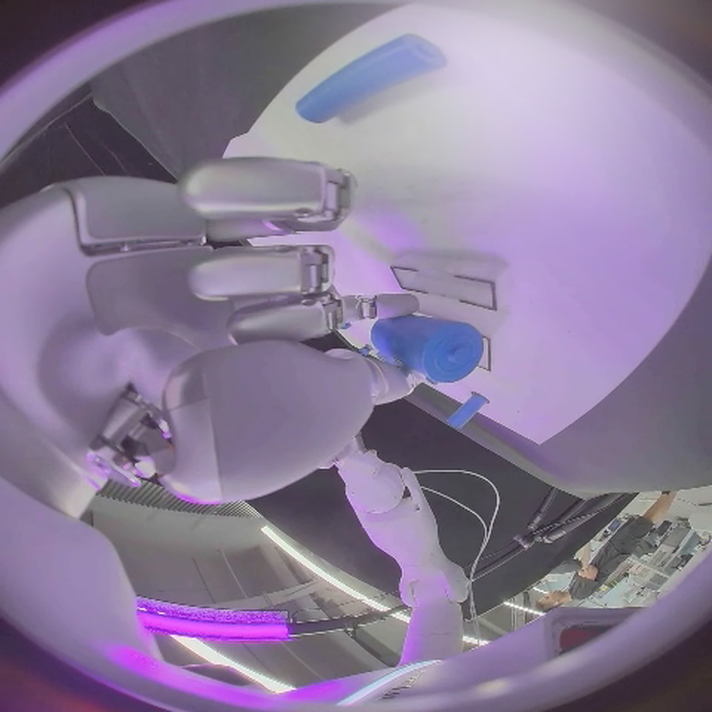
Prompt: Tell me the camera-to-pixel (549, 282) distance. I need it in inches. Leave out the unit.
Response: 2.7

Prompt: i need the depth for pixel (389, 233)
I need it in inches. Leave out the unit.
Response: 4.2

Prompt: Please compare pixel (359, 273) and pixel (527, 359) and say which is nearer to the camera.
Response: pixel (527, 359)

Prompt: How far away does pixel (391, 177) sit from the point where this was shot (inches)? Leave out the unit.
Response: 2.8

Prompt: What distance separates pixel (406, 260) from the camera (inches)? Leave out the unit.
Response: 4.3

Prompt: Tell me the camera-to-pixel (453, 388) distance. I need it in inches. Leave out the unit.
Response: 10.3

